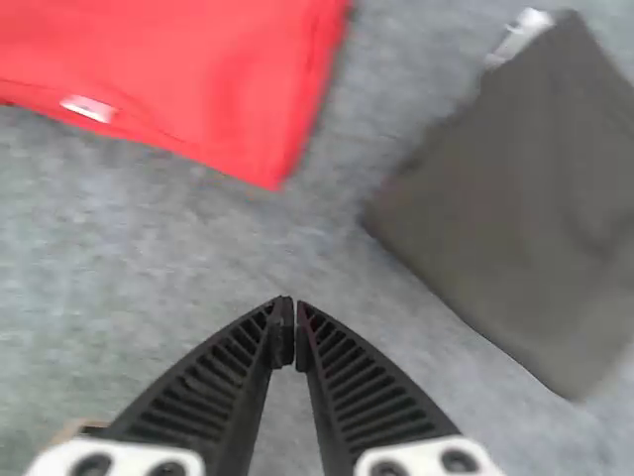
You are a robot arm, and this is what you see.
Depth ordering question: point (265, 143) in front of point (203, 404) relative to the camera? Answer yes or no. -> no
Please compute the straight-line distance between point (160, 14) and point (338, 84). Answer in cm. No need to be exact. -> 10 cm
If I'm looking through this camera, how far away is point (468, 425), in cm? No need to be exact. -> 28 cm
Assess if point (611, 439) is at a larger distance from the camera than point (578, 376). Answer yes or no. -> yes
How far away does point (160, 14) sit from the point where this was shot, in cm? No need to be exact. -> 21 cm
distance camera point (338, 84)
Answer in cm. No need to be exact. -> 25 cm
